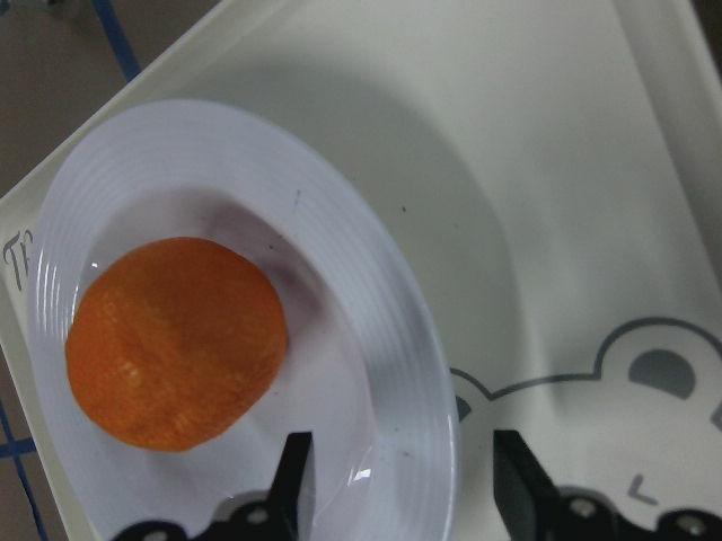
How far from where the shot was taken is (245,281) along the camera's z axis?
0.619 feet

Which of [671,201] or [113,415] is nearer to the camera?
[671,201]

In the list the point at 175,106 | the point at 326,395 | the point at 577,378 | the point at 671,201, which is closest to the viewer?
the point at 671,201

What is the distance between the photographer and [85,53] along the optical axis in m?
0.251

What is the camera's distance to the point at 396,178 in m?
0.182

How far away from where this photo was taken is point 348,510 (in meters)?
0.212

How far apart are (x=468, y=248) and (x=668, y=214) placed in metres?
0.058

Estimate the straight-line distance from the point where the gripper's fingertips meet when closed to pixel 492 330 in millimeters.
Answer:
51

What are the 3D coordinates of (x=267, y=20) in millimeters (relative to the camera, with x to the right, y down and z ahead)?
(-35, -93, 194)

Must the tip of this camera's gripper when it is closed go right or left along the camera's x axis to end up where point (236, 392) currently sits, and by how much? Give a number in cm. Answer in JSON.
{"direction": "left", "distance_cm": 5.4}

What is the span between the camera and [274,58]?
0.647 ft

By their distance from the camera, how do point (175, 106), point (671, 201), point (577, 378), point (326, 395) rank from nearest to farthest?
point (671, 201)
point (577, 378)
point (175, 106)
point (326, 395)

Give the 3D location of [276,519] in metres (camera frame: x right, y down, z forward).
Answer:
(-0.018, 0.052, 0.109)

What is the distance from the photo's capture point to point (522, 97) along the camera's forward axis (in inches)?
6.19

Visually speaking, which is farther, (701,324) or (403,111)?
(403,111)

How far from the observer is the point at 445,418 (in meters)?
0.165

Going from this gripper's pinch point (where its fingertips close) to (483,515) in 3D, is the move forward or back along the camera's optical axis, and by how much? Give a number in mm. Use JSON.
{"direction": "forward", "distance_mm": 27}

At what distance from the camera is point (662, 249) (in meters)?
0.145

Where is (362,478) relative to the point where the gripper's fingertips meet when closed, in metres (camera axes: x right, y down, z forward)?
(-0.012, 0.024, 0.045)

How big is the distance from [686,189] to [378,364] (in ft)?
0.333

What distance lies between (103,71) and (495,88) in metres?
0.188

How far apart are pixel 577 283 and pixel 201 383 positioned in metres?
0.122

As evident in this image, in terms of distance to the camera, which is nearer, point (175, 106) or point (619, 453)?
point (619, 453)

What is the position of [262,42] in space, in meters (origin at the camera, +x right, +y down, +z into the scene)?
(-0.038, -0.086, 0.198)

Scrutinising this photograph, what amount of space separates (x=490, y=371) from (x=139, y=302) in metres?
0.118

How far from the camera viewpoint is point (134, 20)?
23.1 centimetres
